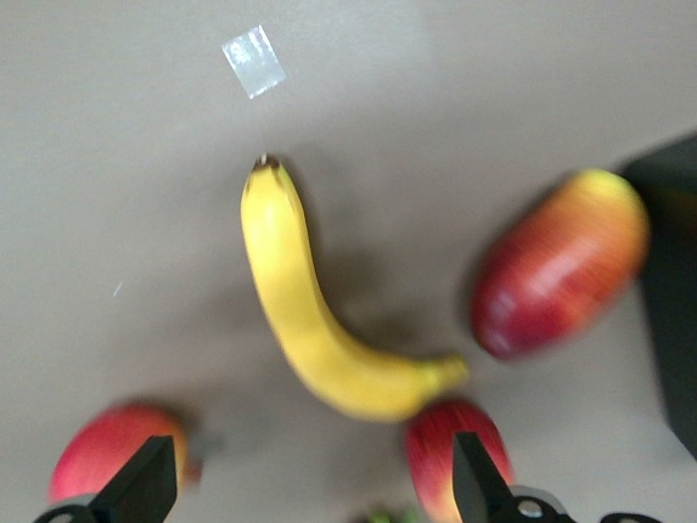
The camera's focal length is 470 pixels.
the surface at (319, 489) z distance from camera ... 359 mm
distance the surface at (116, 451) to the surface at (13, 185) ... 167 mm
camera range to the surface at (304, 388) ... 327 mm
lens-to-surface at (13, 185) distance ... 269 mm
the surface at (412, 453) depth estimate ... 302 mm
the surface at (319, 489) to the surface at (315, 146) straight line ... 257 mm
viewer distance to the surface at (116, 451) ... 279 mm
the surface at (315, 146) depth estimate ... 270 mm
